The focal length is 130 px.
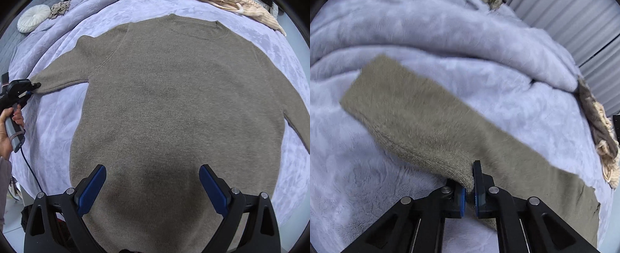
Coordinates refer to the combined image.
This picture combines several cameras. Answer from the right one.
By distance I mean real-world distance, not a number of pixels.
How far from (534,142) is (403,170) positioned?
178 millimetres

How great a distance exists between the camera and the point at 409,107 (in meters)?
0.117

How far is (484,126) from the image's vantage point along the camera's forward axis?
142mm

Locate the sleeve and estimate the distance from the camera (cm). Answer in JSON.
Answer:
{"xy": [419, 122], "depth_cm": 11.4}

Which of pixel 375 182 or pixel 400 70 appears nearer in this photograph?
pixel 375 182

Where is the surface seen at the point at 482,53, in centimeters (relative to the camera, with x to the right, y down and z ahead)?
(2.7, -11.3, 17.8)

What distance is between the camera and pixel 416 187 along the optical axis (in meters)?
0.098

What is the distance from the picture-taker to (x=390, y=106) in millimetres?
108

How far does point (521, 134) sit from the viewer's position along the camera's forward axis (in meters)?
0.175

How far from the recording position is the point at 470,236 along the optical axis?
9.3cm

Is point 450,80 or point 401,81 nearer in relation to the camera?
point 401,81

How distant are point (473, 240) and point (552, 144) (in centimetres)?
19.8

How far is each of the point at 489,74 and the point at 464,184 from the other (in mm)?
158

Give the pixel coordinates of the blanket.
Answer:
[344, 176]

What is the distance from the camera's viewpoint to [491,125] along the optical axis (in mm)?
153

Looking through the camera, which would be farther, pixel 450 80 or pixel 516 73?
pixel 516 73

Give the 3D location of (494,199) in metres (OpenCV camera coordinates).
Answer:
(0.018, 0.045, 0.070)

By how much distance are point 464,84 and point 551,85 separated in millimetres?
289

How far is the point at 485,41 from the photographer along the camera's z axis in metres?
0.160
